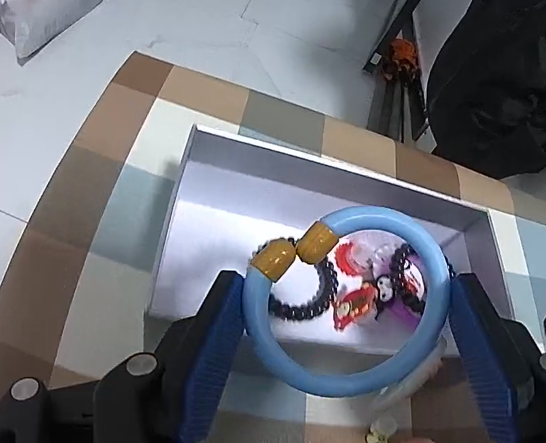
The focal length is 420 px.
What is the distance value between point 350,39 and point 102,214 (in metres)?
1.18

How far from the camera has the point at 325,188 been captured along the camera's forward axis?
0.23 metres

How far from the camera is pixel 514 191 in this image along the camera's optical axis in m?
0.36

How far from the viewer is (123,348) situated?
0.19 metres

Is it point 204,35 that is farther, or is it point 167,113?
point 204,35

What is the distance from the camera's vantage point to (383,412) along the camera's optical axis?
0.21 meters

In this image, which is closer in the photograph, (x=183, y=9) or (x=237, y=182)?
(x=237, y=182)

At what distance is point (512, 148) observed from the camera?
47.8cm

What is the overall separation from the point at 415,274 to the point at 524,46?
1.209 ft

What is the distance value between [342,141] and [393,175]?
4.8 centimetres

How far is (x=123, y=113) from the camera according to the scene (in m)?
0.26

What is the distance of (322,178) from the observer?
8.66 inches

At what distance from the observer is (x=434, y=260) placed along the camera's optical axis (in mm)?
113

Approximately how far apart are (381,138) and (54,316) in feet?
0.90

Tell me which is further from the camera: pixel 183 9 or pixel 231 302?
pixel 183 9

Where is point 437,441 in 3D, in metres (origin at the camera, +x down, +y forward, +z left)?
(0.131, 0.207, -0.089)

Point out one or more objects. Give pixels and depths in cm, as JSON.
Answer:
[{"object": "gray box", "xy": [205, 192], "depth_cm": 23.5}]

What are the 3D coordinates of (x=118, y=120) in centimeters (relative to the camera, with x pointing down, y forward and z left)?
(-6.3, 25.8, 10.3)
